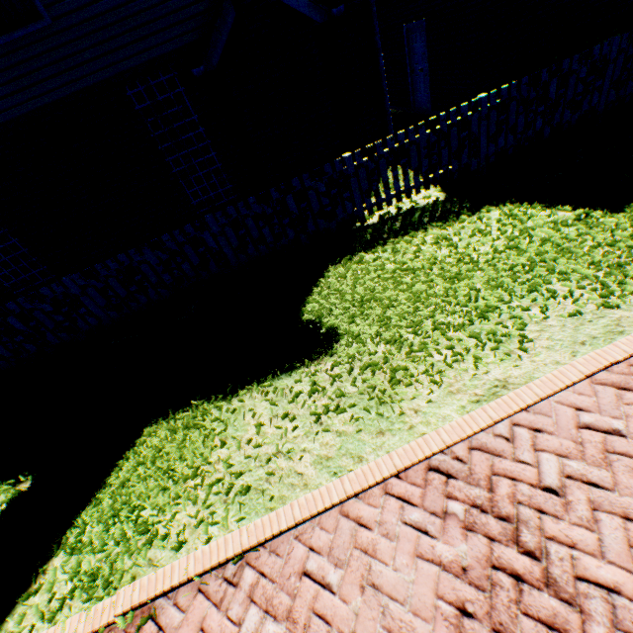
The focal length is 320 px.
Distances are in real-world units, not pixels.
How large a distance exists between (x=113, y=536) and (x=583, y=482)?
4267 mm

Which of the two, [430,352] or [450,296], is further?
[450,296]

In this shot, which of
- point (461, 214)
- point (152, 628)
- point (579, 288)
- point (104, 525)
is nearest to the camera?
point (152, 628)

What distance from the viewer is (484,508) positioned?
2.49 metres

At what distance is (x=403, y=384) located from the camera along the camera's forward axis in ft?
11.5

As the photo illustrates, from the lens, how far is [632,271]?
12.5ft

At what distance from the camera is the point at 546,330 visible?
3.53 metres

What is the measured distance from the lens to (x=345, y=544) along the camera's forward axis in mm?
2586

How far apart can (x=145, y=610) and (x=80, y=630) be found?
55cm

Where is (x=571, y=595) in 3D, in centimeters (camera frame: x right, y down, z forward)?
(163, 179, 203)

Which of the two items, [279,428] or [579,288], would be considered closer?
[279,428]

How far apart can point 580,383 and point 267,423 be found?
3199 millimetres

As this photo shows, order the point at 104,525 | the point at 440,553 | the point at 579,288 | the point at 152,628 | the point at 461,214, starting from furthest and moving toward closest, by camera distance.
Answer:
the point at 461,214 → the point at 579,288 → the point at 104,525 → the point at 152,628 → the point at 440,553

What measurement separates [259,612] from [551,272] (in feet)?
15.7

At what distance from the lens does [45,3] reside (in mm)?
5578

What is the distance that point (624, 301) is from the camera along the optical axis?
348cm

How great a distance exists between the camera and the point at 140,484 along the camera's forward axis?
3.47 meters

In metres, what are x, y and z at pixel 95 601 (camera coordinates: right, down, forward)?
(-1.94, 2.50, 2.77)

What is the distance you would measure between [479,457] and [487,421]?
0.34 meters

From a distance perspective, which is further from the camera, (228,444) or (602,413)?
(228,444)

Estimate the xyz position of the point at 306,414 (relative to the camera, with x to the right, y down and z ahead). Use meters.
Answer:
(-0.12, 1.13, 3.63)

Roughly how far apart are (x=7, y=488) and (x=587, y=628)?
5.88m

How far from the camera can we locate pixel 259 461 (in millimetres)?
3361
